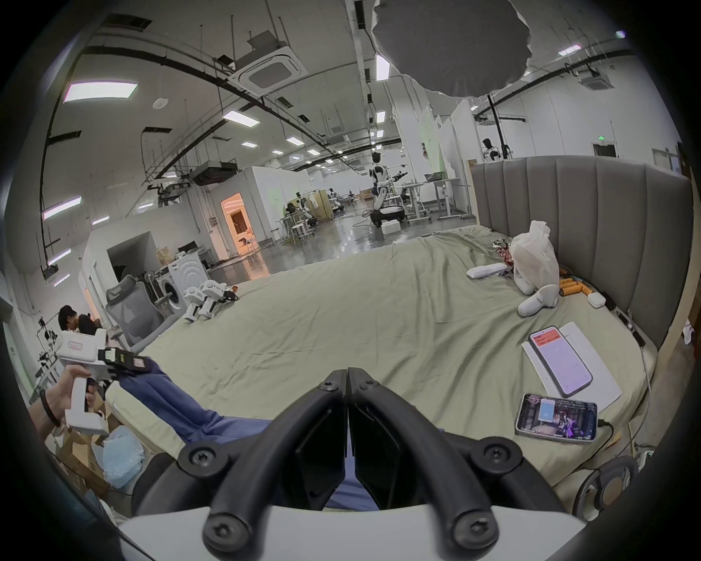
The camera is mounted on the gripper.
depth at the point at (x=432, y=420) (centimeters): 26
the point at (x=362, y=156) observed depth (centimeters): 647
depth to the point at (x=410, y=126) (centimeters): 462
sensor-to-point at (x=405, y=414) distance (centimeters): 6
